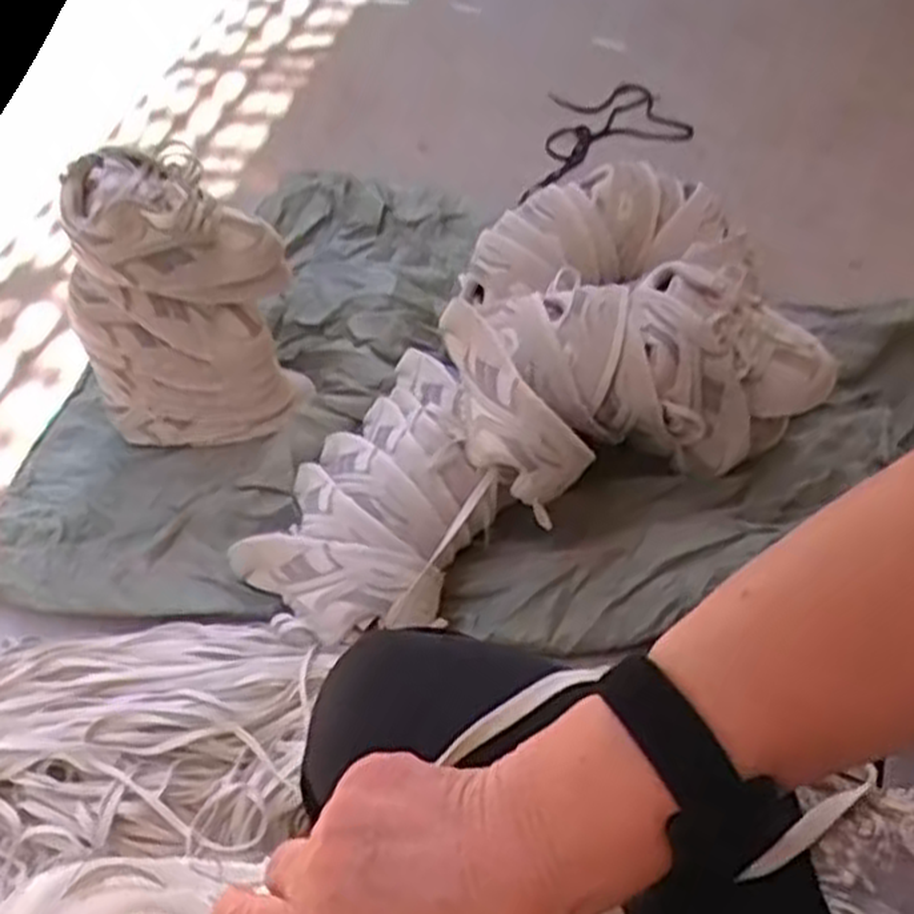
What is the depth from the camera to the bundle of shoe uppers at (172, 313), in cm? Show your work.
Opposite edges: (170, 143), (170, 446)
Real span parallel to the image plane ≈ 33.3 cm
Apparent span = 446 - 143 = 303 px
Focal length ≈ 950 px
Depth = focal length · real span / apparent span = 950 · 33.3 / 303 = 104.4 cm
